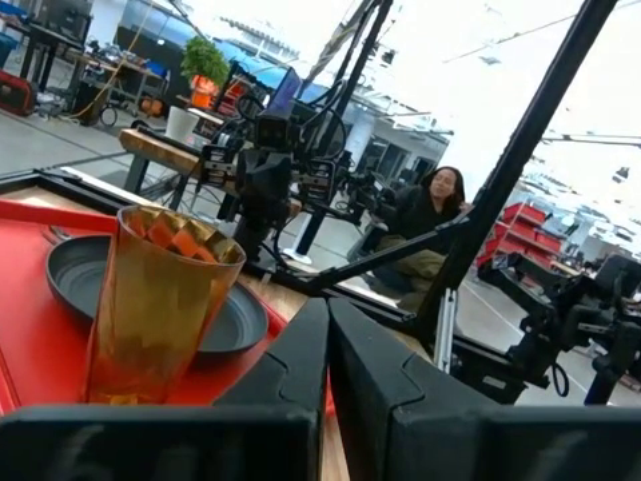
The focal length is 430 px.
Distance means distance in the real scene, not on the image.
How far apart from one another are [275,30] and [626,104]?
12.688ft

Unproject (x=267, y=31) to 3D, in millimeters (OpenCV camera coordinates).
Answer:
(-618, -2420, 4969)

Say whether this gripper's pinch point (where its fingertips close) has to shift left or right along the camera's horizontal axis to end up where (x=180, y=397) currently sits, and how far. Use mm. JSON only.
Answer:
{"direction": "left", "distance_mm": 129}

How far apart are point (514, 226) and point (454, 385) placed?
5.59 m

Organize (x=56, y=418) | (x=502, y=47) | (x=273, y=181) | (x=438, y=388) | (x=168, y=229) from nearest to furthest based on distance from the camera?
1. (x=56, y=418)
2. (x=438, y=388)
3. (x=168, y=229)
4. (x=273, y=181)
5. (x=502, y=47)

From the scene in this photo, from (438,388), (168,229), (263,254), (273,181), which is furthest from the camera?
(263,254)

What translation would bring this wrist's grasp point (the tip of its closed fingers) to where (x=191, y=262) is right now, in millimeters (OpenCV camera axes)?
(-82, -6, 150)

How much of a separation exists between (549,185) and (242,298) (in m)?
5.40

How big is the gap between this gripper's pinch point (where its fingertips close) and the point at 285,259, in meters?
0.72

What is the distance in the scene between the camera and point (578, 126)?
507.3cm

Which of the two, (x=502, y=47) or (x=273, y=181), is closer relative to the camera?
(x=273, y=181)

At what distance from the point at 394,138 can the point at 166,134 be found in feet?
12.18

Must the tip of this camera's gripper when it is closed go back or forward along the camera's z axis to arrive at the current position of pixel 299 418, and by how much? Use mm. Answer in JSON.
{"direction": "back", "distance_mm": 75}

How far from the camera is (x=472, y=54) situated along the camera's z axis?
16.108 feet

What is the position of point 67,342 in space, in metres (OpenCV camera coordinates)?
(-0.230, 0.093, 0.374)

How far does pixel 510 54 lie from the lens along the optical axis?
4.72m

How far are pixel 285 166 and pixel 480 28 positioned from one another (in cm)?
508.5

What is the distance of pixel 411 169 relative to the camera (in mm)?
5187

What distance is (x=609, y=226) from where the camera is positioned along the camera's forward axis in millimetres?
4929

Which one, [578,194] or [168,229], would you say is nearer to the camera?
[168,229]

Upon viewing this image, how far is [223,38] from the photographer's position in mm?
5021

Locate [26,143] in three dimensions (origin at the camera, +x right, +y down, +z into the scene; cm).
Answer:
(-261.9, -86.2, 364.7)

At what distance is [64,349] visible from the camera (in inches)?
14.38

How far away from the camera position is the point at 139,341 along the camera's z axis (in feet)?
0.89

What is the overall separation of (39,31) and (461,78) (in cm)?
485.4

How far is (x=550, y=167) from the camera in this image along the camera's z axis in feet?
17.00

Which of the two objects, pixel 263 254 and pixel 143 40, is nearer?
pixel 263 254
